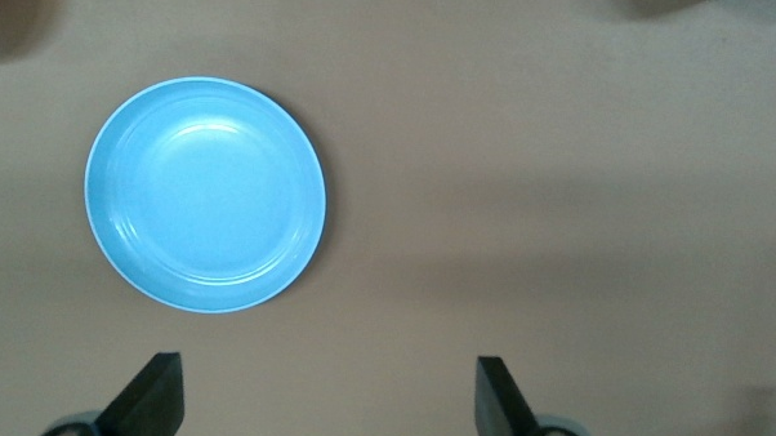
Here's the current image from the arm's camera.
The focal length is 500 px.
Q1. Within the frame, could more equal-width items be lined up side by side to the left of the blue plate at pixel (x=206, y=191) than to its right?
[a] no
[b] yes
A1. a

Q2. To remove the blue plate at pixel (x=206, y=191) from the shot by discarding one half, left or right, which half goes?
[a] left
[b] right
A2. a

